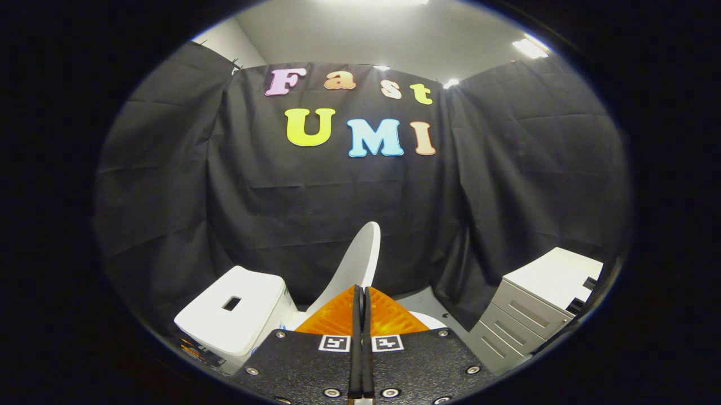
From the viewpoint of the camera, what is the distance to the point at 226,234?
86.1cm

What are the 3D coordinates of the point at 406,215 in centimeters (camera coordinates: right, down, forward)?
(27.6, 4.6, 124.0)

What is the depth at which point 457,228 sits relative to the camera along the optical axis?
124.8 cm

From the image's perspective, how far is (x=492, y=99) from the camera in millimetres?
901

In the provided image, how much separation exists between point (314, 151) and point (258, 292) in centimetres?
96.3

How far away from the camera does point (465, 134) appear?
1177 millimetres

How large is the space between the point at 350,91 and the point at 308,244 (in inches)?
50.52

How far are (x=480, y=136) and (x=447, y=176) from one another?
1.485ft

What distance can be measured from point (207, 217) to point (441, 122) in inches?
73.18

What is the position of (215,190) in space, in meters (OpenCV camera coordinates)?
(-0.872, -0.130, 0.804)

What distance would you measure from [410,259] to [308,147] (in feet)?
3.645

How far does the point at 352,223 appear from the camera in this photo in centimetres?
113.3

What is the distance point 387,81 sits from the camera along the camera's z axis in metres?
1.188

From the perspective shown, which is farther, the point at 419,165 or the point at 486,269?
the point at 419,165

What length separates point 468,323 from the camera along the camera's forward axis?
77.4 centimetres

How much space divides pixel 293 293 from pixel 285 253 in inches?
13.15

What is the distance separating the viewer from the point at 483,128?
103.7 cm

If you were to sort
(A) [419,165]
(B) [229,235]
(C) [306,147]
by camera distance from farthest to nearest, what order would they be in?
(A) [419,165], (C) [306,147], (B) [229,235]

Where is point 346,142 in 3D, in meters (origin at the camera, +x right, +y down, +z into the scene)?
(-0.129, -0.508, 1.125)

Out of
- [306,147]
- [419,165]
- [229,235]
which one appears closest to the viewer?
[229,235]

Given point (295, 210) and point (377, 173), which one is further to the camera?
point (377, 173)

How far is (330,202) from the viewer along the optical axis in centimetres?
109.8

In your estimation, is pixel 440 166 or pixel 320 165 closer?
pixel 320 165
